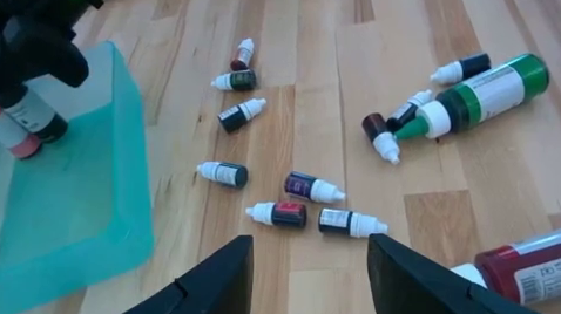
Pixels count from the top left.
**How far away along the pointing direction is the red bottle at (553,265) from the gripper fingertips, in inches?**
Around 3.3 inches forward.

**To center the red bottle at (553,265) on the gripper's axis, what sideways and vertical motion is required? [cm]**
Move the gripper 14.1 centimetres right and 5.6 centimetres down.

